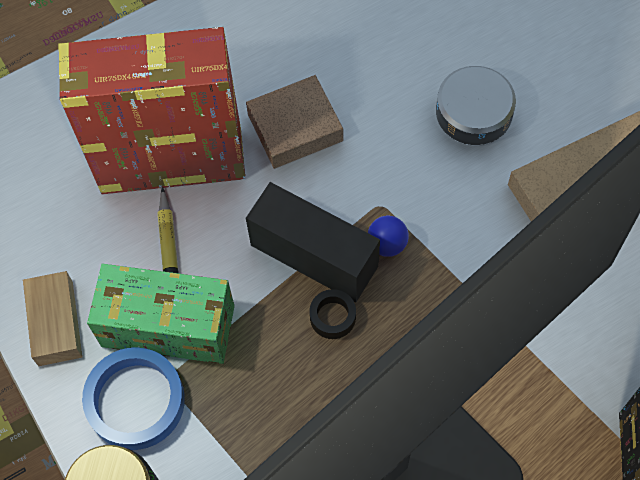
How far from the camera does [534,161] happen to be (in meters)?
1.239

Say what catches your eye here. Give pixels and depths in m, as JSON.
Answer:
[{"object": "box", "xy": [153, 109], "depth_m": 1.120}]

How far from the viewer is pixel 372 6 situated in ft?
4.468

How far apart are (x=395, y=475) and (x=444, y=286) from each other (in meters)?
0.215

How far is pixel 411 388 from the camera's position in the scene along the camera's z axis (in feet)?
2.592

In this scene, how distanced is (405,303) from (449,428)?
141mm

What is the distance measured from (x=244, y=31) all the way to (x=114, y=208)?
0.262 meters

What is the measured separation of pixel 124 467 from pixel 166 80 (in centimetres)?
35.5

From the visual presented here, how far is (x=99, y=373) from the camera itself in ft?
3.818

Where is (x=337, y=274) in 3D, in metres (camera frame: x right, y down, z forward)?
(0.018, 0.035, 1.171)

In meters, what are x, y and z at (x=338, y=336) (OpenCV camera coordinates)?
(0.019, 0.098, 1.192)

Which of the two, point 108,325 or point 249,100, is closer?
point 108,325

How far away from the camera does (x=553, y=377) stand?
117.7 centimetres

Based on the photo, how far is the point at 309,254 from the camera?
1.166 metres

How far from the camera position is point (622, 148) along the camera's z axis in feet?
2.448

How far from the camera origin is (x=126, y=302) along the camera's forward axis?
3.740ft

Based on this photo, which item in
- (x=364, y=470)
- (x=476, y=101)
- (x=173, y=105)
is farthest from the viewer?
(x=476, y=101)

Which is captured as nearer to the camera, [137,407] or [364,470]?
[364,470]
